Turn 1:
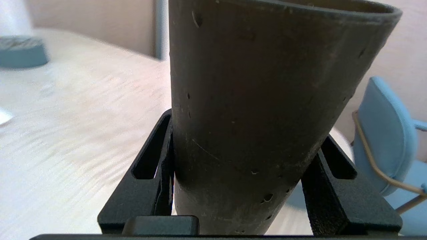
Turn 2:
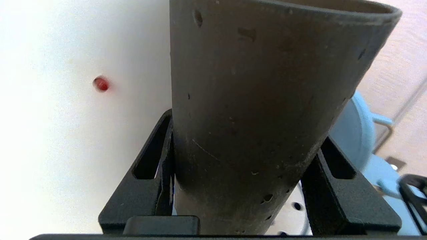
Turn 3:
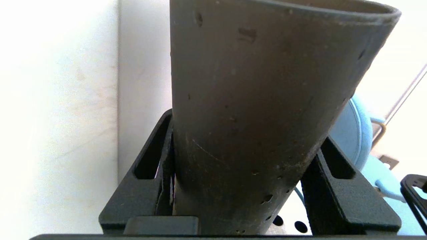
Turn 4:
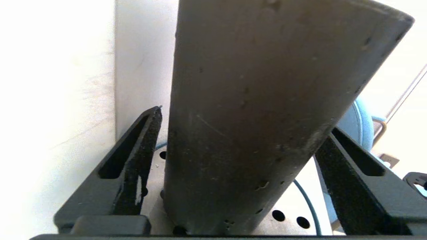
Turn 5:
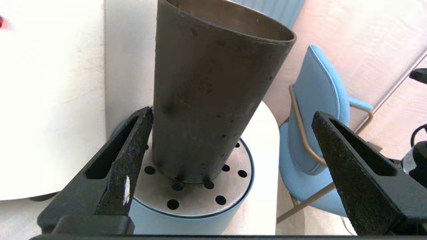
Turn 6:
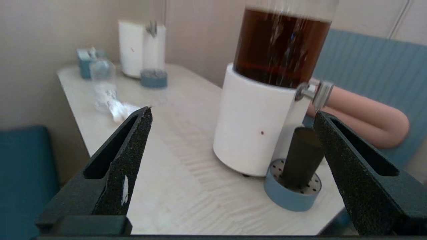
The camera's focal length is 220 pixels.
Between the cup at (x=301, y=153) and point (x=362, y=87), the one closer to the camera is the cup at (x=301, y=153).
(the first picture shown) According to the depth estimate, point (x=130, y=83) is 587 mm from the camera.
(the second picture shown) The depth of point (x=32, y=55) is 86 mm.
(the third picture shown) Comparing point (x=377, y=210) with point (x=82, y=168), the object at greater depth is point (x=82, y=168).
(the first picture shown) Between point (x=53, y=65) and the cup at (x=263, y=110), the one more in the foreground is the cup at (x=263, y=110).
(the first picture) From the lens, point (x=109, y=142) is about 381 mm away.
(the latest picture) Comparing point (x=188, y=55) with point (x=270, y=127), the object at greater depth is point (x=188, y=55).
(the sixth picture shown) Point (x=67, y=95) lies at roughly 775 mm from the camera.
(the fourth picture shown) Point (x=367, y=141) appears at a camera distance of 517 mm.
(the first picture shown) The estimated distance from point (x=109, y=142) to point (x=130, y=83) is 253 mm.
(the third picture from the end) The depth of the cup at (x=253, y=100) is 55 mm.
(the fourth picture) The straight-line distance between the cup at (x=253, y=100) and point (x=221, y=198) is 43 mm.
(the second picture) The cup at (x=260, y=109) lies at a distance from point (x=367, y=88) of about 1284 mm.
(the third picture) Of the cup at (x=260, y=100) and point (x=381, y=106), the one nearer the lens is the cup at (x=260, y=100).
